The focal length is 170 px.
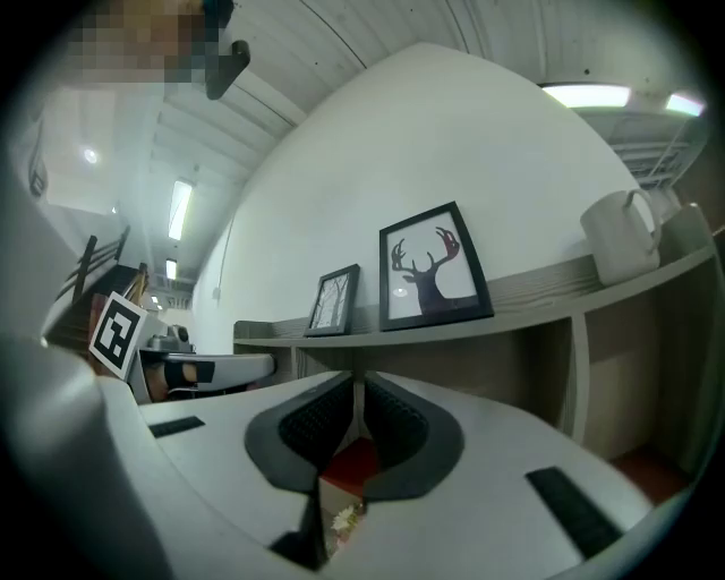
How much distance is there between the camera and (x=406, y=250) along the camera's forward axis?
0.282 m

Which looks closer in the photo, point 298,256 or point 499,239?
point 499,239

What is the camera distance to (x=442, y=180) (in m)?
0.288

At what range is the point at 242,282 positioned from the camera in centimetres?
79.3

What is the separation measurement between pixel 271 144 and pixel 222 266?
1.239 metres

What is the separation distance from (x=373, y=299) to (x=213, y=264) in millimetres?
2138

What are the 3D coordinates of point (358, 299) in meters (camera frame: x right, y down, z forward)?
(-0.005, 0.022, 0.342)

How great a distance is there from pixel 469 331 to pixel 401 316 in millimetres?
123

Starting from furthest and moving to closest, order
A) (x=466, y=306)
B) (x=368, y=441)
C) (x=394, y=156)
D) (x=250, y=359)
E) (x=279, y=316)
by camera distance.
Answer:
(x=279, y=316)
(x=394, y=156)
(x=368, y=441)
(x=466, y=306)
(x=250, y=359)

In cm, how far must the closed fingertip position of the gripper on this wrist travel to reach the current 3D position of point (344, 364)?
22.1

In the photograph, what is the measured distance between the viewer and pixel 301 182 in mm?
628

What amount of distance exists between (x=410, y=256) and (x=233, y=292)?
1.020m

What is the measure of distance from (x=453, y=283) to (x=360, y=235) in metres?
0.237

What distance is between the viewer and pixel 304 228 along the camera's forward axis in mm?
527

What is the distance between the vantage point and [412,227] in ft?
0.959

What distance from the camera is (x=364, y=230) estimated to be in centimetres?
37.5

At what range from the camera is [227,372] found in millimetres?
116

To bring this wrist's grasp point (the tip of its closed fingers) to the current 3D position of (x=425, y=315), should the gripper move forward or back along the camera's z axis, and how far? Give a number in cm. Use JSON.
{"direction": "forward", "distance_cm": 11.1}

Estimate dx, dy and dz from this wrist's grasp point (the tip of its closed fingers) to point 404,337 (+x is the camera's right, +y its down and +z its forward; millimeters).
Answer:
(46, -10, 40)

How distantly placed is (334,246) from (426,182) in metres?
0.256

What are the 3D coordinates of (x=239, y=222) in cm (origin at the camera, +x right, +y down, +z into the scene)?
(-98.3, -53.6, 117.2)

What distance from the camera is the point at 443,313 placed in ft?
0.671

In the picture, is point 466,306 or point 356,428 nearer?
point 466,306

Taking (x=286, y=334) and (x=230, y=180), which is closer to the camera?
(x=286, y=334)

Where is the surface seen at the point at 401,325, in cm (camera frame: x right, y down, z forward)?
(5.6, 5.2, 23.1)

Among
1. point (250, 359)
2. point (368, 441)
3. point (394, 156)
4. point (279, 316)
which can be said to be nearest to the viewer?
point (250, 359)

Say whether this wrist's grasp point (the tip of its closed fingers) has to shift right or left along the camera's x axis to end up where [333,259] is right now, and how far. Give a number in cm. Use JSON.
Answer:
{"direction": "left", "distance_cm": 5.9}
